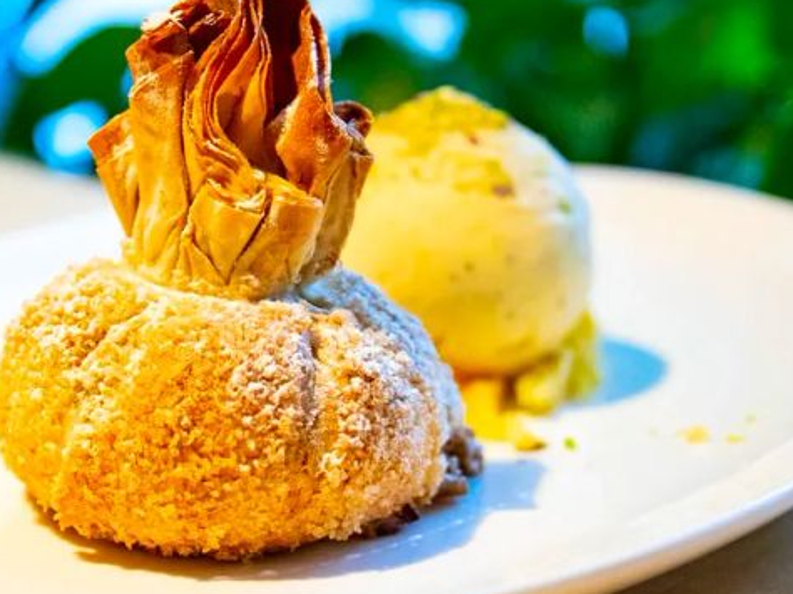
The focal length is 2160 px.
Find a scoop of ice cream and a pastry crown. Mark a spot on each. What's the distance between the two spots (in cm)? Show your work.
Scoop of ice cream: pixel (474, 231), depth ≈ 44.3 cm
Pastry crown: pixel (233, 144), depth ≈ 36.5 cm
Gap across the image ≈ 4.7 cm
Depth gap = 44.3 - 36.5 = 7.8 cm
Straight-line distance = √(gap across the image² + depth gap²) = √(4.7² + 7.8²) = 9.1 cm
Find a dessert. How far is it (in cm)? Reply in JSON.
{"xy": [231, 313], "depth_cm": 35.8}
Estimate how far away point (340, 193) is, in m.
0.374
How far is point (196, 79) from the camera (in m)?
0.366
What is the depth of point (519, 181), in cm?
45.1
